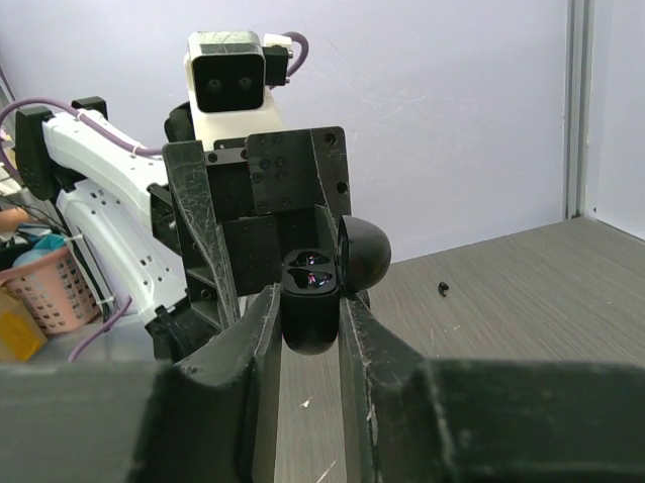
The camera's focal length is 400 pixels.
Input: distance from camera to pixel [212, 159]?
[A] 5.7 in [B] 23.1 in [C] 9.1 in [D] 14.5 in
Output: C
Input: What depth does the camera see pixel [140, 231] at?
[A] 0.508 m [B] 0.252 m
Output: A
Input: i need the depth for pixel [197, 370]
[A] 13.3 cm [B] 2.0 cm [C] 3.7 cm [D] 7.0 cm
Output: D
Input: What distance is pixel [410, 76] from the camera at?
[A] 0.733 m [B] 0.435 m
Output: A
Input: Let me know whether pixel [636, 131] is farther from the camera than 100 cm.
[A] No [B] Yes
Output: A
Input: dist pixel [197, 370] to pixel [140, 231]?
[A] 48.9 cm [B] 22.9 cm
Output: A
